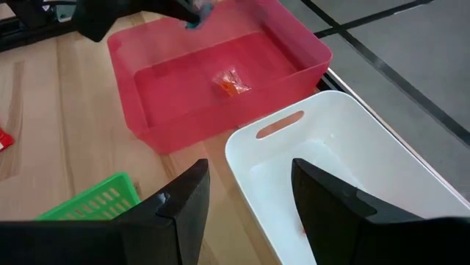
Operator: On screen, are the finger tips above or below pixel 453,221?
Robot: above
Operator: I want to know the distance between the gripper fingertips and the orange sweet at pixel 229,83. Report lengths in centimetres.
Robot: 24.7
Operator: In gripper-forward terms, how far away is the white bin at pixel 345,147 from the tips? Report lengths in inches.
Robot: 5.8
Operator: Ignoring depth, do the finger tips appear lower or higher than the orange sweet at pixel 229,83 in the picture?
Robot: lower
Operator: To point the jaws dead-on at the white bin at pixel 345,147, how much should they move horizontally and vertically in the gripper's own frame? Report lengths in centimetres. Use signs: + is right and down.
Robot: (+11.4, +5.5)
